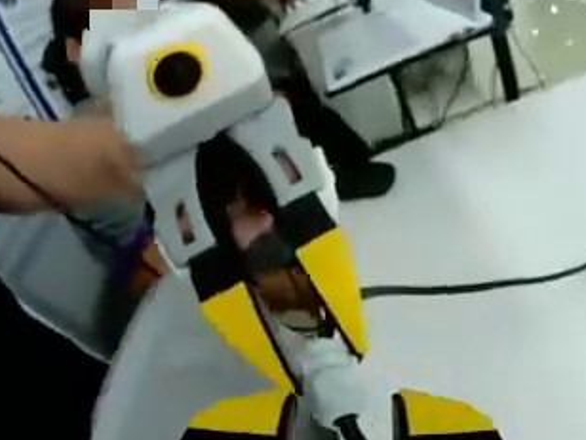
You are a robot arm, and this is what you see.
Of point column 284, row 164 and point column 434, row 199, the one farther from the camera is point column 434, row 199.
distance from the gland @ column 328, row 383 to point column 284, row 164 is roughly 9.9 centimeters
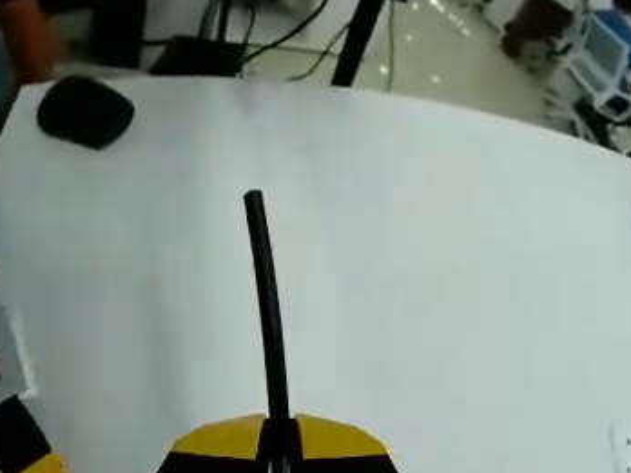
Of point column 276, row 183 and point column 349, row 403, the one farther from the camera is point column 276, row 183.
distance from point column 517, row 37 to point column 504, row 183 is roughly 313.7 centimeters
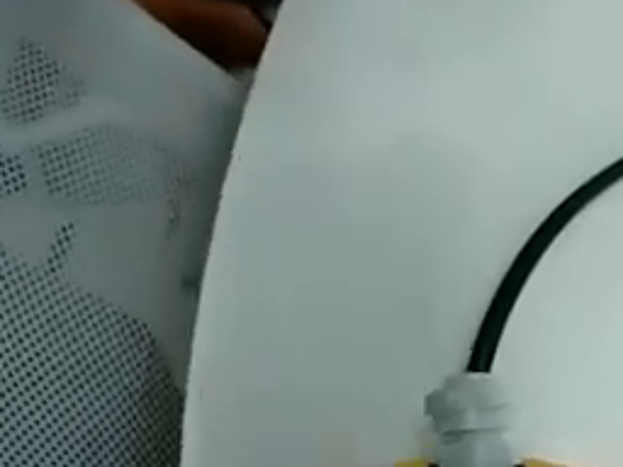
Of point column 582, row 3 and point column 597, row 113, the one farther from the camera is point column 582, row 3.
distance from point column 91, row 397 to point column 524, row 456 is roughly 17.1 centimeters
